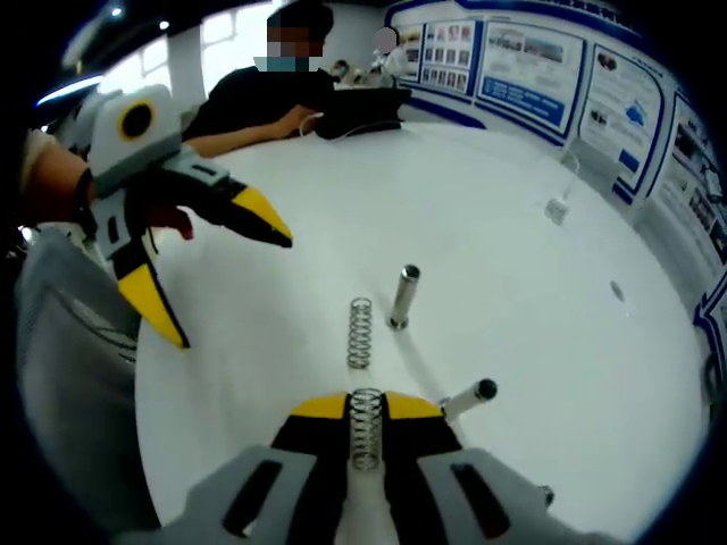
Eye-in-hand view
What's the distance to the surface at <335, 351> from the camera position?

163 mm

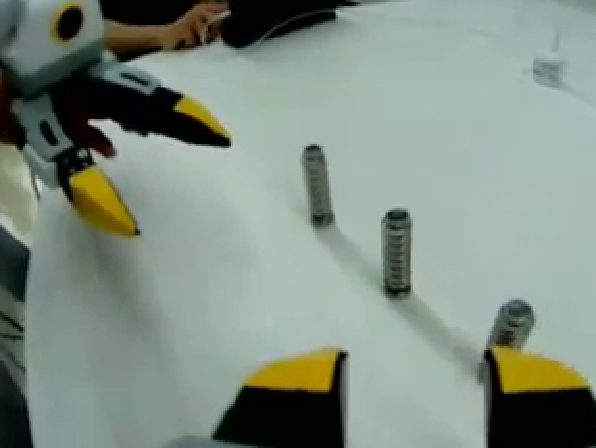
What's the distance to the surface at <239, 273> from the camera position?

257 mm

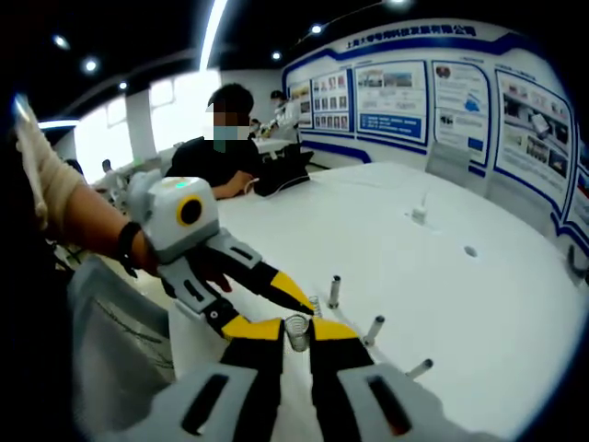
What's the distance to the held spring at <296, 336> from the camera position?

109 mm

